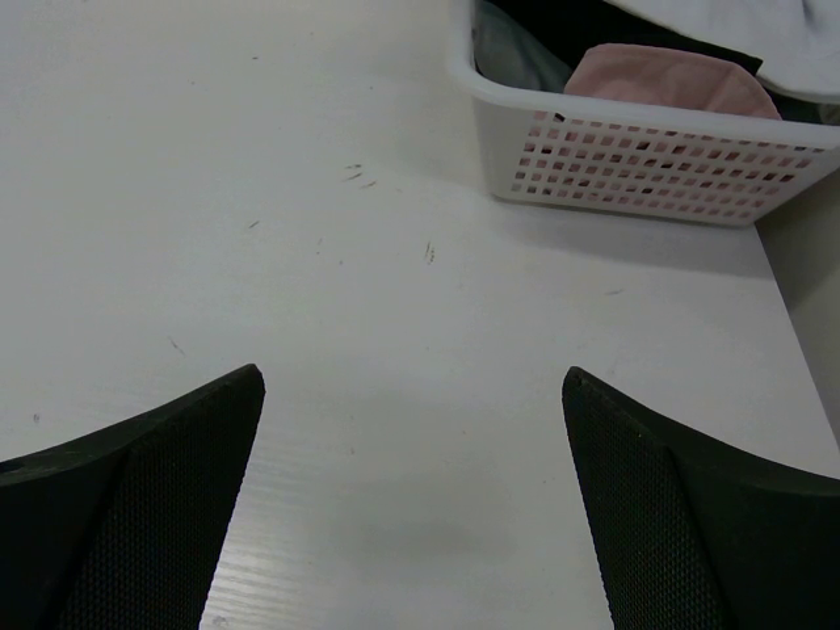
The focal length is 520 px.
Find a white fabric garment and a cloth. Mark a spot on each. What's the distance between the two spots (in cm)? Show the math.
White fabric garment: at (792, 33), depth ≈ 30.6 cm
Cloth: at (649, 75), depth ≈ 27.3 cm
Gap across the image ≈ 10.8 cm
Depth gap = 30.6 − 27.3 = 3.3 cm
Total distance = √(gap across the image² + depth gap²) = √(10.8² + 3.3²) = 11.3 cm
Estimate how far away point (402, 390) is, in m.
0.278
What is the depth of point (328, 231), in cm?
34.0
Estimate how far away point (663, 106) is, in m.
0.265
